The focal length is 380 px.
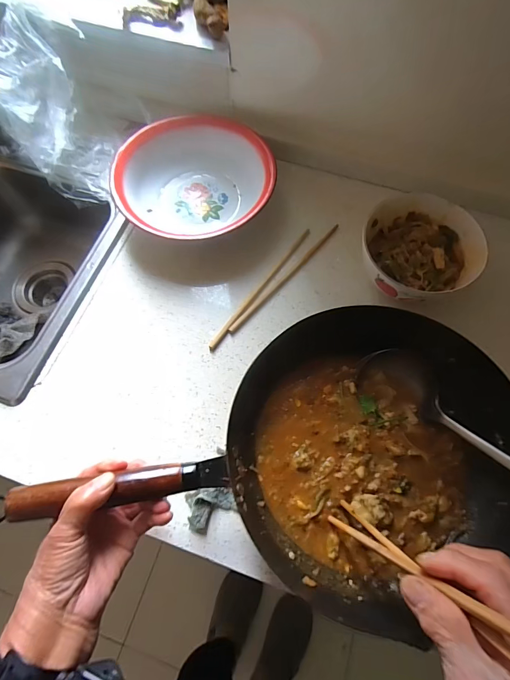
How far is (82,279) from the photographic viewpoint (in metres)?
0.54

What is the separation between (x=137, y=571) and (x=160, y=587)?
94mm

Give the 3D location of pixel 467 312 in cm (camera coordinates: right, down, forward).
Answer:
(29.9, -3.8, 53.0)

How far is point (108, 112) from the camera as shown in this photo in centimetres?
61.7

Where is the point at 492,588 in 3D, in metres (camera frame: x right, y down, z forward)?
(0.145, 0.152, 0.230)

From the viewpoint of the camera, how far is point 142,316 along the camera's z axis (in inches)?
20.45

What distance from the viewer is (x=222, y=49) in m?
0.51

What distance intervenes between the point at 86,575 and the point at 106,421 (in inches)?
7.41

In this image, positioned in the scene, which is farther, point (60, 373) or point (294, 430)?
point (60, 373)

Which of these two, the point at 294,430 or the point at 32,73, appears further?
the point at 32,73

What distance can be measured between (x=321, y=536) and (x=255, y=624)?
86.4cm

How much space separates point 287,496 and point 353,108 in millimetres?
594

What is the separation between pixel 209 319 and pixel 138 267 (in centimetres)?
13.6

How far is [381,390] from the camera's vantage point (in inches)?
17.93

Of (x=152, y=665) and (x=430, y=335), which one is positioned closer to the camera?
(x=430, y=335)

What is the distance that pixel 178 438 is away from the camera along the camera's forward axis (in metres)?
0.46

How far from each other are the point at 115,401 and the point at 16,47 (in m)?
0.49

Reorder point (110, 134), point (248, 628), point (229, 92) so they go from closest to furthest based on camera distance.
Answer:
point (229, 92), point (110, 134), point (248, 628)

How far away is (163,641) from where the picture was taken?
3.588 feet

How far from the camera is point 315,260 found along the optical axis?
552 mm

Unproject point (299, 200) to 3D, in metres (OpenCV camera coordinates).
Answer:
(0.068, -0.215, 0.580)

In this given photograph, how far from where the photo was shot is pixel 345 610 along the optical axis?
0.34m

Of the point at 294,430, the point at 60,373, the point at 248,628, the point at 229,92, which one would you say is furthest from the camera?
the point at 248,628
